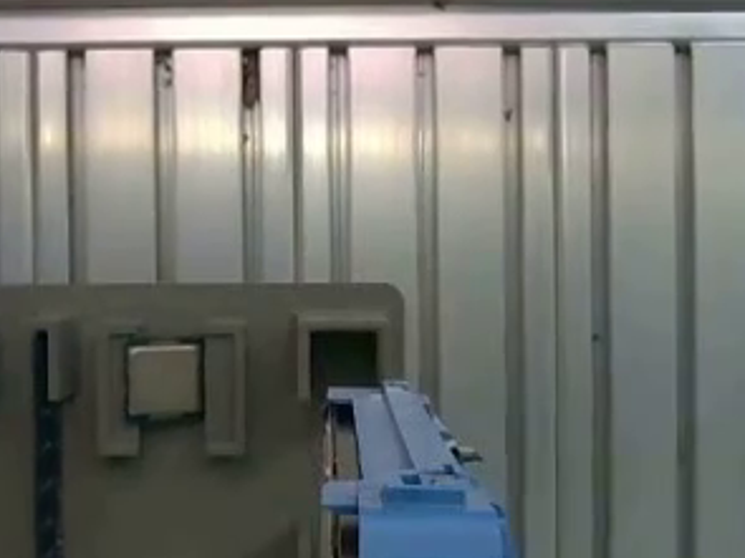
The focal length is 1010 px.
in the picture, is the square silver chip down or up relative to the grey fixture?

up

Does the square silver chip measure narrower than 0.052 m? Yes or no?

yes

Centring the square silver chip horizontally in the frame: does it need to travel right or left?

right

